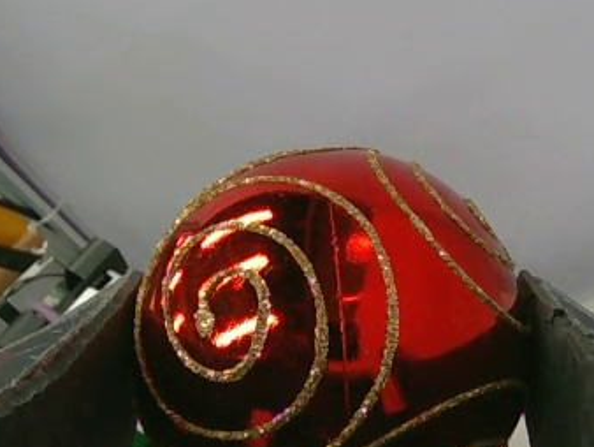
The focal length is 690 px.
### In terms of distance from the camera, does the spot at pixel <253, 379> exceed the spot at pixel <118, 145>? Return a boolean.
false

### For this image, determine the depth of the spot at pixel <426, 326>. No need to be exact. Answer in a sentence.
Seen from the camera, the spot at pixel <426, 326> lies at a depth of 4 inches.

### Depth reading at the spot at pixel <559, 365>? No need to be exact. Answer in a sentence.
The distance between the lens and the spot at pixel <559, 365> is 4 inches.

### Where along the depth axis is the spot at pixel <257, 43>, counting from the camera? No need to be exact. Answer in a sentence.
The spot at pixel <257, 43> sits 25 inches from the camera.

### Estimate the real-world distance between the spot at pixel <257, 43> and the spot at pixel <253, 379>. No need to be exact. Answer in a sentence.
The spot at pixel <257, 43> and the spot at pixel <253, 379> are 22 inches apart.

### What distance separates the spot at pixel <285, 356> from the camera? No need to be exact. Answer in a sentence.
The spot at pixel <285, 356> appears at a camera distance of 4 inches.

